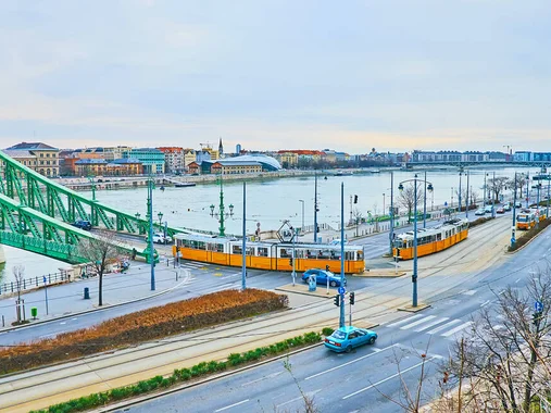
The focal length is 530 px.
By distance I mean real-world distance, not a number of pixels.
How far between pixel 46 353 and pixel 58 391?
3215mm

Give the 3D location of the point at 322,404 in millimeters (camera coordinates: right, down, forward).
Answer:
(1507, 6392, 17137)

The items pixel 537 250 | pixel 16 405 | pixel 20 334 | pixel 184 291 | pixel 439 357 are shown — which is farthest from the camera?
pixel 537 250

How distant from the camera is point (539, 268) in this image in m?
38.2

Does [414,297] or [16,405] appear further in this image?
[414,297]

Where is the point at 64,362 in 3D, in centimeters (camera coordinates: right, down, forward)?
(-839, 621, 2132)

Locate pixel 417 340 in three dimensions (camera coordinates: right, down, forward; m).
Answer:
(6.30, 5.94, 23.48)

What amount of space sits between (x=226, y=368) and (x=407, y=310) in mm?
12109

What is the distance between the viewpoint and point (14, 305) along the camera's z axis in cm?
3081

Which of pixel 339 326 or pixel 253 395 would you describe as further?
pixel 339 326

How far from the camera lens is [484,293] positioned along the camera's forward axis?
31959 millimetres

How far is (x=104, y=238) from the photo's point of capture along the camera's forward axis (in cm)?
4203

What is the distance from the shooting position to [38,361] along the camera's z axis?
69.0ft

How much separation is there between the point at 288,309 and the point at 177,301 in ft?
20.5

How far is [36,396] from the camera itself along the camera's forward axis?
59.6ft

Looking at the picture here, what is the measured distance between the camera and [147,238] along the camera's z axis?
54.4 meters

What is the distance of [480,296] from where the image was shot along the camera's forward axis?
1236 inches

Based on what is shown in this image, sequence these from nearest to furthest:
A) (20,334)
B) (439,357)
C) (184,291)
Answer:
(439,357)
(20,334)
(184,291)

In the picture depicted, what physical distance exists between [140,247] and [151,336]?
29.6m

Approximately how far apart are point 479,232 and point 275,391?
4888 cm

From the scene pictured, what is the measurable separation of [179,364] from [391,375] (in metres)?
8.17

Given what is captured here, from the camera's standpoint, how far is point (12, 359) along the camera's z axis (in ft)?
67.2
